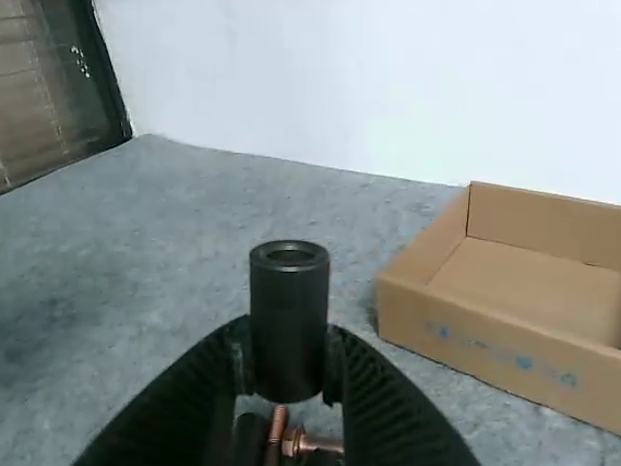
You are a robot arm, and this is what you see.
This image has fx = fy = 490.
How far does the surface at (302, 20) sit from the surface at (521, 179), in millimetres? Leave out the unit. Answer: 272
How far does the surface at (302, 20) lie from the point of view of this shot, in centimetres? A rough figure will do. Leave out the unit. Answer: 51
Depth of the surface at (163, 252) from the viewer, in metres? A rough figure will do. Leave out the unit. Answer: 0.46
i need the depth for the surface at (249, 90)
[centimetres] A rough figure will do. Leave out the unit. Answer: 60
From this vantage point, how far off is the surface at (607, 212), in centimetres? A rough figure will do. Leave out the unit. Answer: 34
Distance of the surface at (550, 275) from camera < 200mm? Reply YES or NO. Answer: NO
